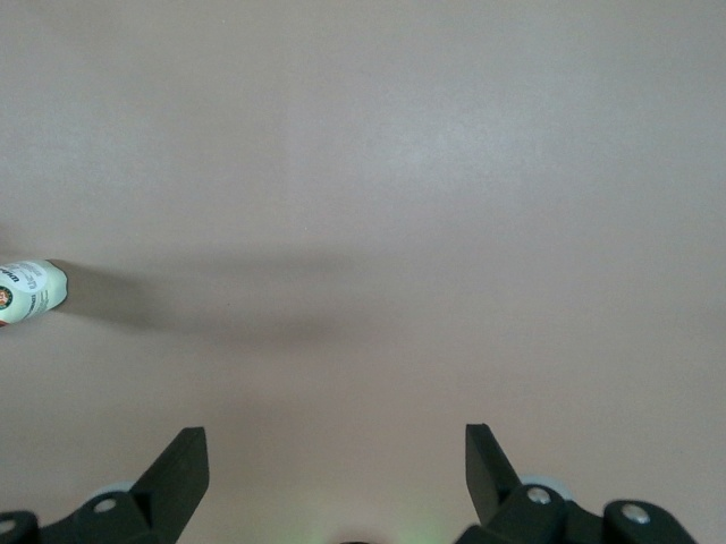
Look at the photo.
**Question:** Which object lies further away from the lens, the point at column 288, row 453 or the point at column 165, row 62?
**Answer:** point at column 288, row 453

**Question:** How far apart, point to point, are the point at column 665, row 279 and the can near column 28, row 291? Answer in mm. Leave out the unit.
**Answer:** 835

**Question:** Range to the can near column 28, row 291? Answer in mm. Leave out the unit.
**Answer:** 541

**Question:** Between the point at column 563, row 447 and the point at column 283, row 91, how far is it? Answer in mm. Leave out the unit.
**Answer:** 642

